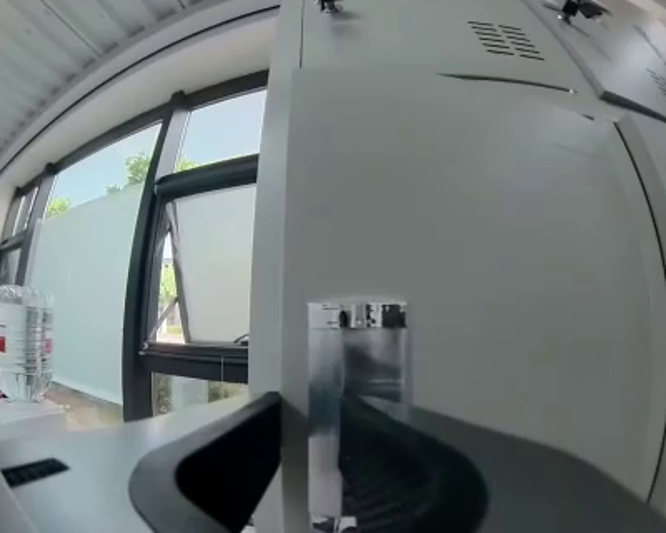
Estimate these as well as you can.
Prompt: Say the depth of the door located at 487,280. Give it in mm. Answer in JSON.
Response: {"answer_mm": 130}

Prompt: Note to self: check how much farther pixel 119,110 is from the camera than the metal handle located at 355,380. Give it in mm. Answer in JSON.
Response: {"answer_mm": 1082}

Prompt: Pixel 268,240 is how far from the camera, in mm? Answer in JSON.
Response: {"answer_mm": 157}

Prompt: Judging from the image, how far is pixel 167,127 from the door located at 487,280, in mm? Answer in JSON.
Response: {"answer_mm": 1611}

Prompt: Given 300 mm, is pixel 448,255 nearer the camera than that? Answer in JSON.
Response: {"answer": true}

